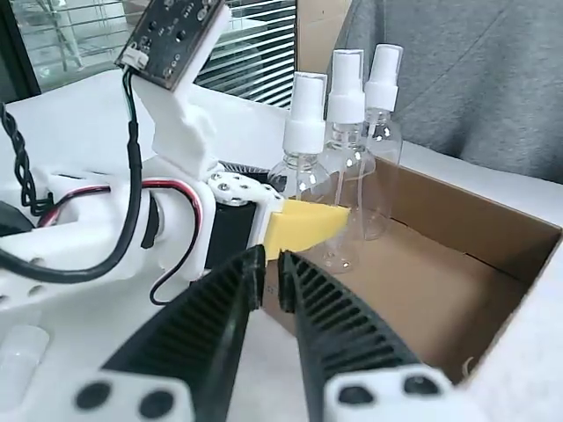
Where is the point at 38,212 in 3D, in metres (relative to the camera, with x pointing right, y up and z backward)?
(-0.098, 0.000, -0.156)

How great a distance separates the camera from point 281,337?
0.27 m

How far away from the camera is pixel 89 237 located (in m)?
0.14

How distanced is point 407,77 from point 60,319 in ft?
1.37

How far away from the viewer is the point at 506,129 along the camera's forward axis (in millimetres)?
425

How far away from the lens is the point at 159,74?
0.475 feet

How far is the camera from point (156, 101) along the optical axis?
0.507ft

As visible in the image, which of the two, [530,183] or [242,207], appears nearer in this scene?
[242,207]

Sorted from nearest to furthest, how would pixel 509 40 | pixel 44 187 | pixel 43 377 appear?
pixel 44 187
pixel 43 377
pixel 509 40

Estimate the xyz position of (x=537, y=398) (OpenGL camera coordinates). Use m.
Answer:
(0.147, -0.111, -0.234)

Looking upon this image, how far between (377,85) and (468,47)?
0.675 feet

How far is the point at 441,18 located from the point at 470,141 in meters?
0.14

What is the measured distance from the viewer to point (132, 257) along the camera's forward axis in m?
0.17

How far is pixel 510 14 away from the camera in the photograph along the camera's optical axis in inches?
14.40

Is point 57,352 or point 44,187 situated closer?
point 44,187

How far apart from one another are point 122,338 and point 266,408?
0.11 m

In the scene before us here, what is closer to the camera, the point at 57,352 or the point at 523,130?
the point at 57,352

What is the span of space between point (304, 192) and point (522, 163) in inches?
12.43

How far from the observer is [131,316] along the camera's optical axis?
277 mm

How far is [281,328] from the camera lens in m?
0.27

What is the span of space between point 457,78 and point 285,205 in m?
0.32

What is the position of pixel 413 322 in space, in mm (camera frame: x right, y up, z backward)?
(86, -77, -275)

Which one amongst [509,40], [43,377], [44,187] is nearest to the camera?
[44,187]
